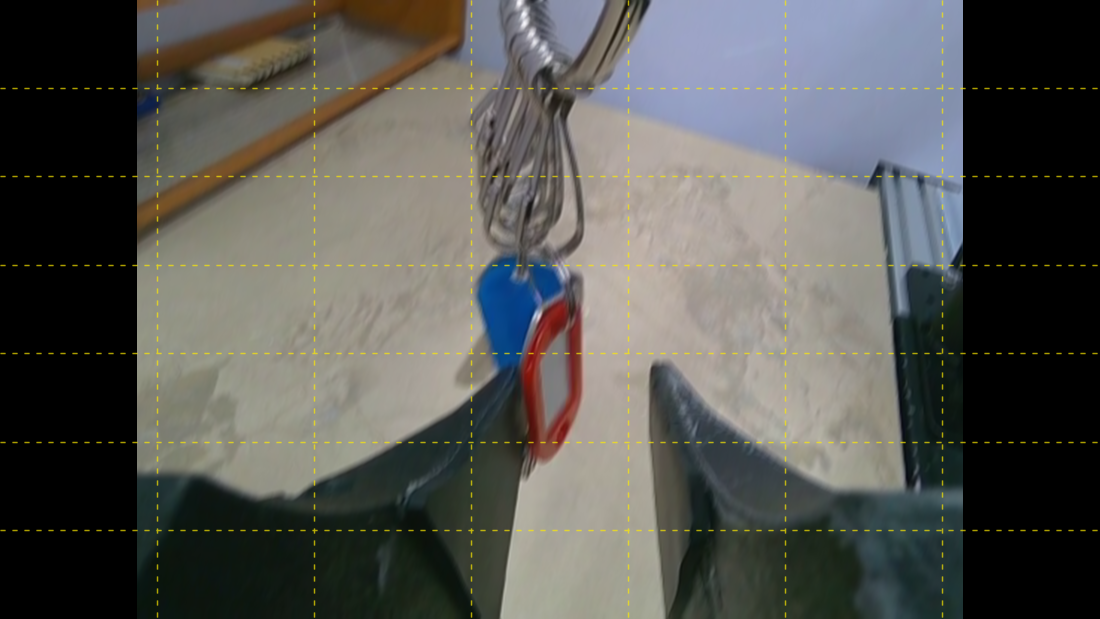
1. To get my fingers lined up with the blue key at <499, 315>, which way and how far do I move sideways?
About 0.022 m left, I think.
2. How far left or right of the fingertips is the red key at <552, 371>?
Around 0.009 m left.
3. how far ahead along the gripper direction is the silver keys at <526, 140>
Approximately 0.025 m.
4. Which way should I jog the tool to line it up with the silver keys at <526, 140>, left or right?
I'm going with left.
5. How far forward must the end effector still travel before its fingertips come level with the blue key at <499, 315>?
That'd be 0.010 m.
